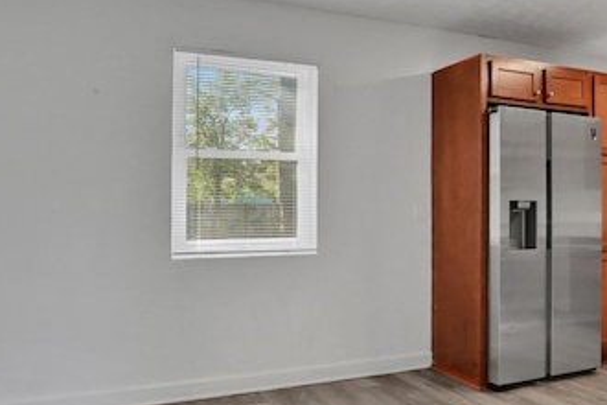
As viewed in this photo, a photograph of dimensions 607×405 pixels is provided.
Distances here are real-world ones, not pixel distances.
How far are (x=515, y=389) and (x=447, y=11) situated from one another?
260 cm

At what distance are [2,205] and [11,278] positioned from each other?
0.40 metres

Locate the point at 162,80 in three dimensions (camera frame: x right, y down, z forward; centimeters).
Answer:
(-83, -74, 386)

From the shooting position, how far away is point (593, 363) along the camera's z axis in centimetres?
406

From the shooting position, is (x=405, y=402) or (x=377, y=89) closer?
(x=405, y=402)

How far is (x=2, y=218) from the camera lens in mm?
3567

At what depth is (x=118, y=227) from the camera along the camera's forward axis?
3763 mm

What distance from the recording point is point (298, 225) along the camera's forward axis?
4.11 meters

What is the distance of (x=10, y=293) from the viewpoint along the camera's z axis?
3.57 m

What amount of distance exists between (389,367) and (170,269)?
5.46ft

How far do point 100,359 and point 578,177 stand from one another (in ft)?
10.8

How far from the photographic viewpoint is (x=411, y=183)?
4.39m

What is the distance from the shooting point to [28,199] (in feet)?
11.8

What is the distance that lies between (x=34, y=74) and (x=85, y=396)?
1.84 metres

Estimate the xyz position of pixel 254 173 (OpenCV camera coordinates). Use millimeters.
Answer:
(-295, -183, 4010)

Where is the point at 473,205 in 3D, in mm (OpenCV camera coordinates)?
(1154, 19, 3964)

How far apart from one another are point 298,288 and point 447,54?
2088 mm

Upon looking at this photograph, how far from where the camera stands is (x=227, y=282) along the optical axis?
155 inches

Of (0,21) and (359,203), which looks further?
(359,203)

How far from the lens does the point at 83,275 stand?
3.69 metres

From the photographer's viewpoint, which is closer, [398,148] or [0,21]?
[0,21]
